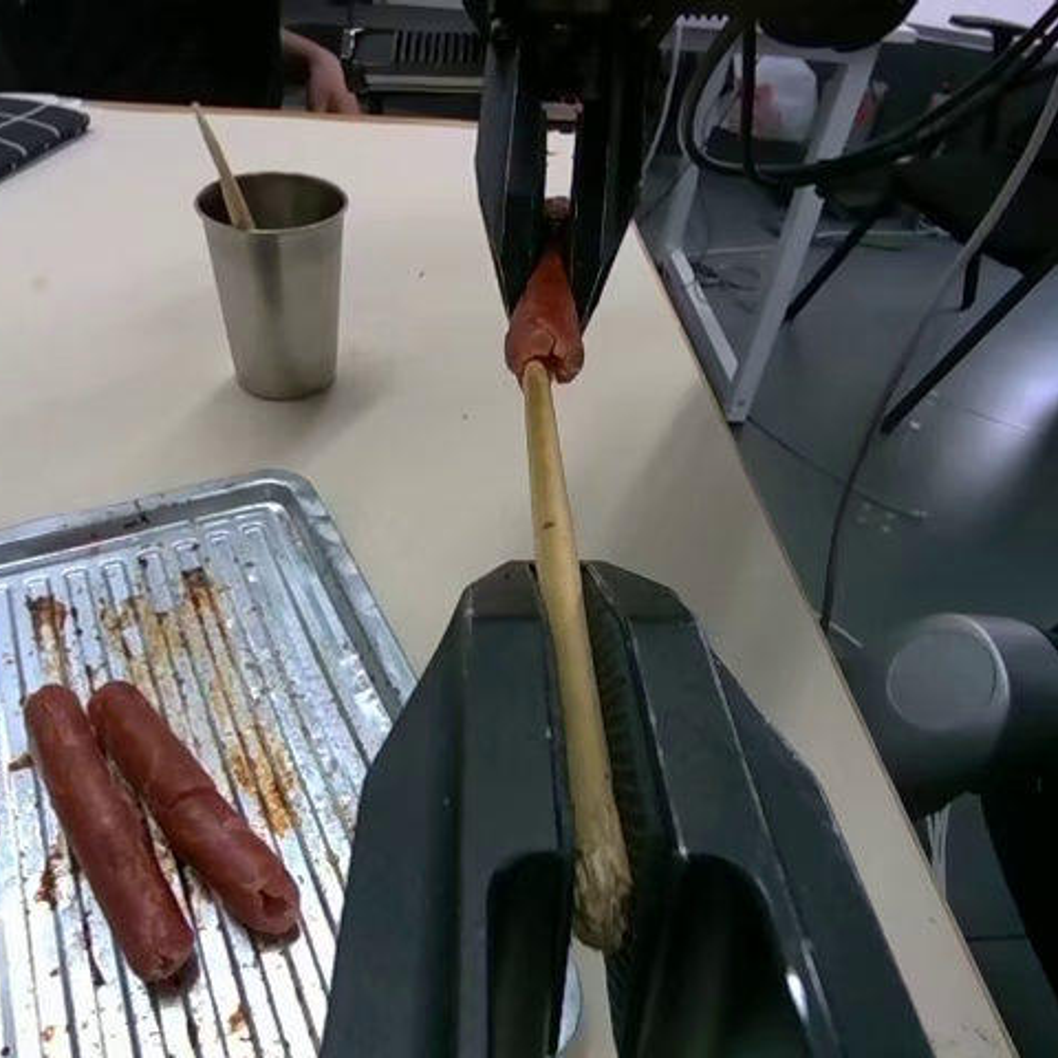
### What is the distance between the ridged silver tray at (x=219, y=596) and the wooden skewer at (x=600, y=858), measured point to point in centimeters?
25.8 cm

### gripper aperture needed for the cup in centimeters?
5.4 cm

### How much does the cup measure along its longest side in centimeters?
9.9 cm

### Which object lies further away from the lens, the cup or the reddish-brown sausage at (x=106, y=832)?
the cup

